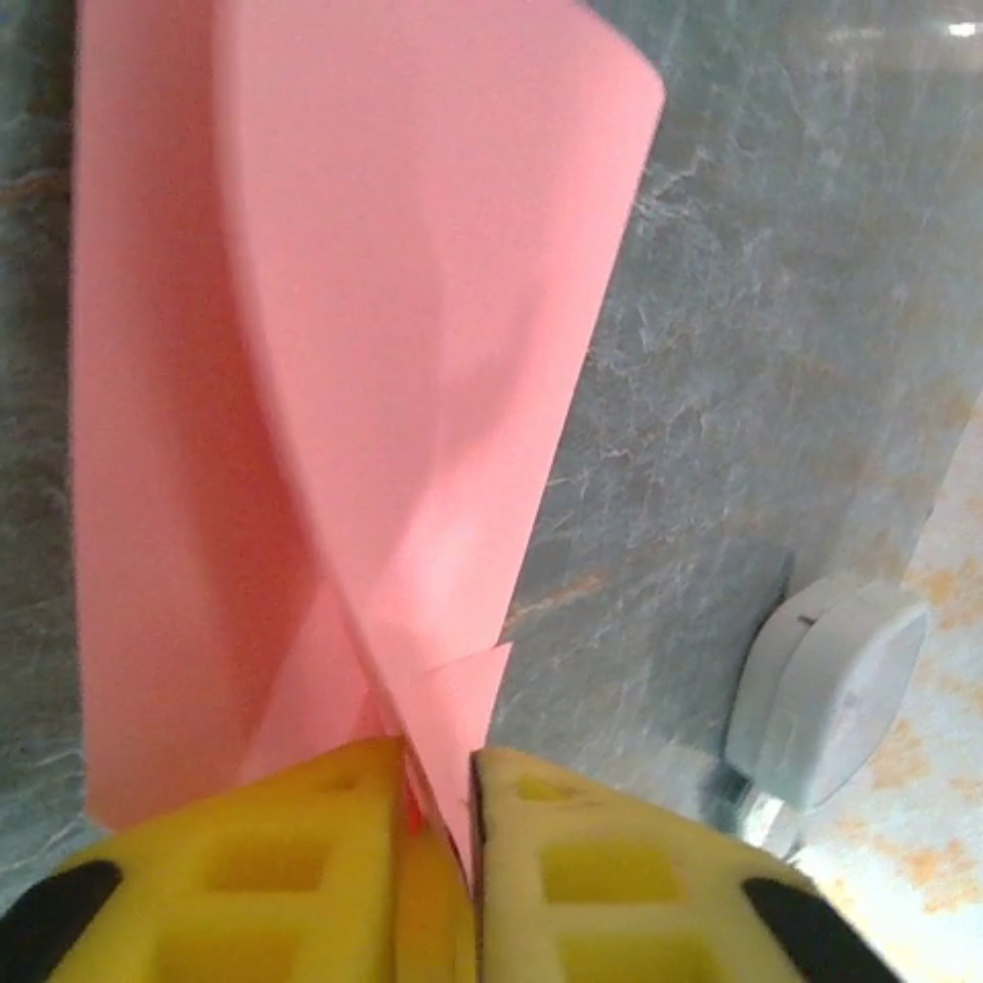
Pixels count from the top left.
gripper to the paper at (353,209): go left or go right?
From what I can see, left.
Project the fingertip-to-paper at (353,209) vector onto the approach axis: how long is it?
Approx. 3.8 cm.
To aim the TCP right at the paper at (353,209), is that up or down in the image?
Up, toward the paper at (353,209).
